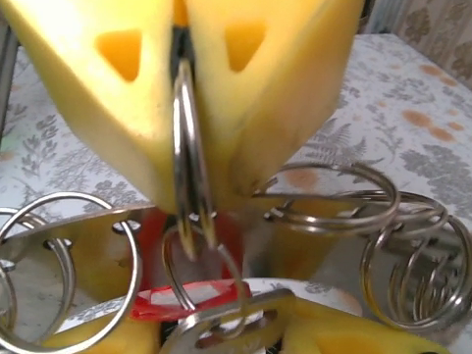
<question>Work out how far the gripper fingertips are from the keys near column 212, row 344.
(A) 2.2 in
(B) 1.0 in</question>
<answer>(B) 1.0 in</answer>
